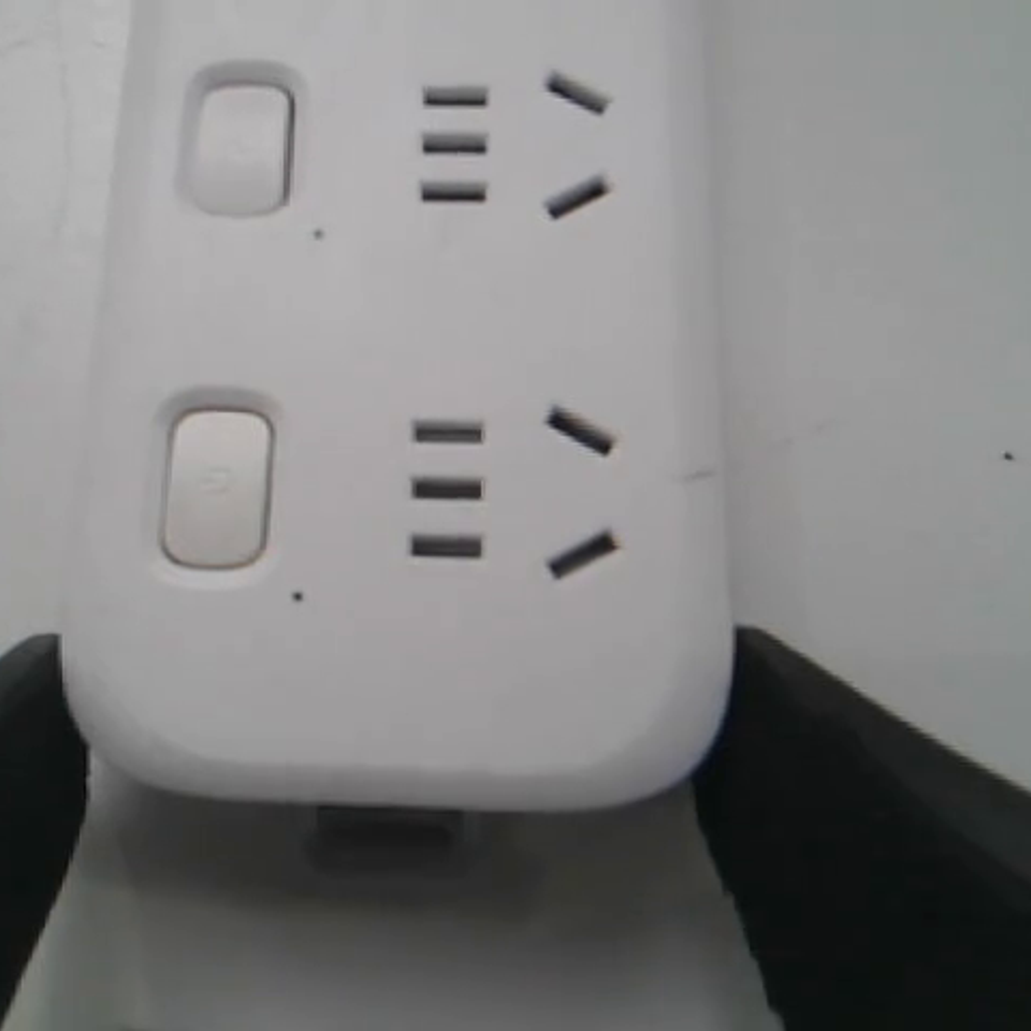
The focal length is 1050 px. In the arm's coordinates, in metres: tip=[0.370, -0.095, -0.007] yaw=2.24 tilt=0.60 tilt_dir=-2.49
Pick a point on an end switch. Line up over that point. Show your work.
End switch: pixel (218, 482)
Where the gripper would land: (399, 749)
Error right in the picture ≈ -0.018 m
Error up in the picture ≈ 0.026 m
Picture right, in the arm's axes = (cos(yaw), sin(yaw)) = (cos(2.24), sin(2.24)) = (-0.620, 0.784)
Picture up, in the arm's axes = (-sin(yaw), cos(yaw)) = (-0.784, -0.620)
Move = error right × picture right + error up × picture up = -0.018 × (-0.620, 0.784) + 0.026 × (-0.784, -0.620) = (-0.009, -0.030) m
Target = tip + move = (0.370, -0.095) + (-0.009, -0.030) = (0.361, -0.125) m
Distance to move = √((-0.009)² + (-0.030)²) = 0.031 m
Lined up before moving (within 0.02 m)? 0.031 ≥ 0.02, so no
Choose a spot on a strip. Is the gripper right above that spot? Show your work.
Strip: pixel (391, 323)
Where the gripper would land: (399, 749)
Error right in the picture ≈ -0.001 m
Error up in the picture ≈ 0.042 m
Picture right, in the arm's axes = (cos(yaw), sin(yaw)) = (cos(2.24), sin(2.24)) = (-0.620, 0.784)
Picture up, in the arm's axes = (-sin(yaw), cos(yaw)) = (-0.784, -0.620)
Move = error right × picture right + error up × picture up = -0.001 × (-0.620, 0.784) + 0.042 × (-0.784, -0.620) = (-0.032, -0.027) m
Target = tip + move = (0.370, -0.095) + (-0.032, -0.027) = (0.338, -0.122) m
Distance to move = √((-0.032)² + (-0.027)²) = 0.042 m
Lined up (within 0.02 m)? 0.042 ≥ 0.02, so no
